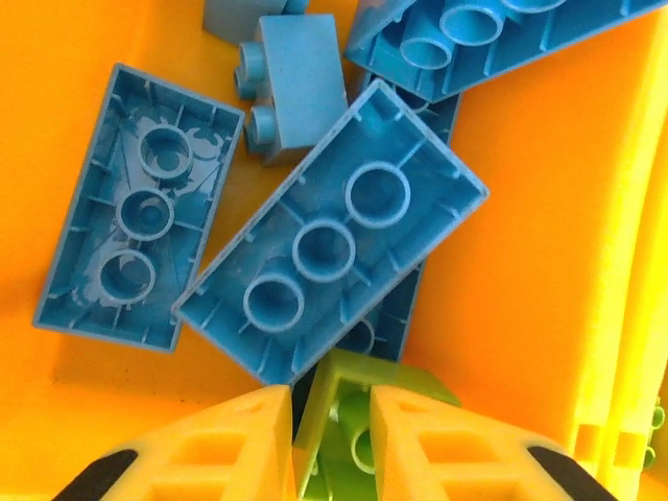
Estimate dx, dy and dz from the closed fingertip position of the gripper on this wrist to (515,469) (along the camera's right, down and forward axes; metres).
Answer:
(0.026, -0.005, -0.036)

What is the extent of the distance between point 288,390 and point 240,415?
14mm

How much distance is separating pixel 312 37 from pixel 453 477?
0.433 ft

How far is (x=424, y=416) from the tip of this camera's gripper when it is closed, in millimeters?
26

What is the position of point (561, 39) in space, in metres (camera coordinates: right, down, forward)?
(0.062, -0.057, 0.108)

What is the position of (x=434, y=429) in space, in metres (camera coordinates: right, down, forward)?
(0.018, 0.030, 0.070)

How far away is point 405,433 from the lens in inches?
2.65

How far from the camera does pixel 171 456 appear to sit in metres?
0.062

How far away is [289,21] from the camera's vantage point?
134mm

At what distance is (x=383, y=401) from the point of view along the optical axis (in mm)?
80

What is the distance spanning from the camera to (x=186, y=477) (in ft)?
0.186

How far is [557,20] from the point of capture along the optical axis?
0.357 ft

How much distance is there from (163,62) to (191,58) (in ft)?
0.036

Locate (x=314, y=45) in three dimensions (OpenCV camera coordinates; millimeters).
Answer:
(-4, -69, 136)

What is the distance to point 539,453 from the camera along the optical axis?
6.1 cm

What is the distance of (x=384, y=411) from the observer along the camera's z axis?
7.6cm

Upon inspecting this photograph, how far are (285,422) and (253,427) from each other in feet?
0.042

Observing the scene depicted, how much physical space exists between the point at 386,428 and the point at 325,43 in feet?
0.397

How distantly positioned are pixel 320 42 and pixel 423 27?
3.6 cm

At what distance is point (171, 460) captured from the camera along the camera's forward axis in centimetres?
6.2
